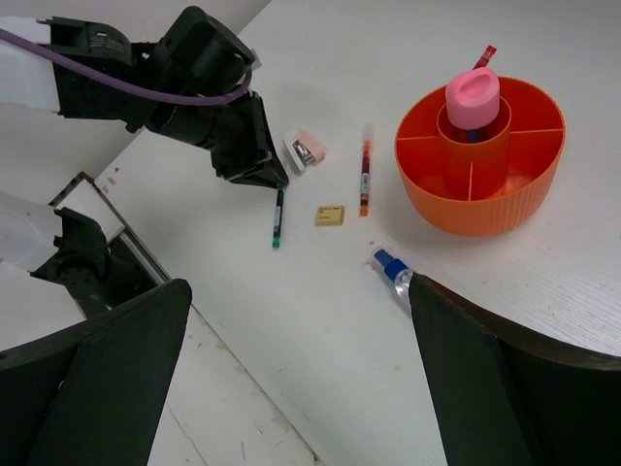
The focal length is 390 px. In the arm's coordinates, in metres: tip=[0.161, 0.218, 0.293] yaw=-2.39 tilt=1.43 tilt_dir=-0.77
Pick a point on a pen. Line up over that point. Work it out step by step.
Pen: at (281, 189)
Going straight down, the gripper lands at: (410, 393)
Error right in the image ~ -0.134 m
Error up in the image ~ 0.267 m
Image right, in the arm's axes = (cos(yaw), sin(yaw)) = (cos(-2.39), sin(-2.39)) = (-0.731, -0.683)
Image up, in the arm's axes = (-sin(yaw), cos(yaw)) = (0.683, -0.731)
Move = error right * image right + error up * image up = -0.134 * (-0.731, -0.683) + 0.267 * (0.683, -0.731) = (0.280, -0.104) m
Goal = tip + move = (0.161, 0.218) + (0.280, -0.104) = (0.441, 0.114) m
Length of the move = sqrt(0.280**2 + (-0.104)**2) = 0.299 m
Lined up before the move (within 0.02 m)? 0.299 >= 0.02, so no
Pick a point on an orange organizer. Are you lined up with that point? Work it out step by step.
Orange organizer: at (479, 188)
Going straight down, the gripper lands at: (410, 393)
Error right in the image ~ 0.102 m
Error up in the image ~ 0.174 m
Image right, in the arm's axes = (cos(yaw), sin(yaw)) = (cos(-2.39), sin(-2.39)) = (-0.731, -0.683)
Image up, in the arm's axes = (-sin(yaw), cos(yaw)) = (0.683, -0.731)
Move = error right * image right + error up * image up = 0.102 * (-0.731, -0.683) + 0.174 * (0.683, -0.731) = (0.044, -0.197) m
Goal = tip + move = (0.161, 0.218) + (0.044, -0.197) = (0.205, 0.021) m
Length of the move = sqrt(0.044**2 + (-0.197)**2) = 0.202 m
Lined up (within 0.02 m)? 0.202 >= 0.02, so no
